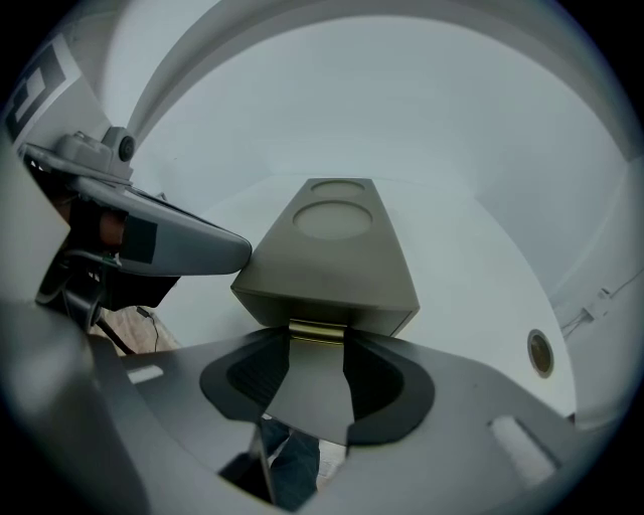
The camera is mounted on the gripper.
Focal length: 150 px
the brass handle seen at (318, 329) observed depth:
10.6 centimeters
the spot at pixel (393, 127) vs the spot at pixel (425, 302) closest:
the spot at pixel (425, 302)
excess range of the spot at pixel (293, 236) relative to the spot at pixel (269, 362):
4.9 centimeters
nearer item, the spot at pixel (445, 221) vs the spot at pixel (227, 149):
the spot at pixel (445, 221)
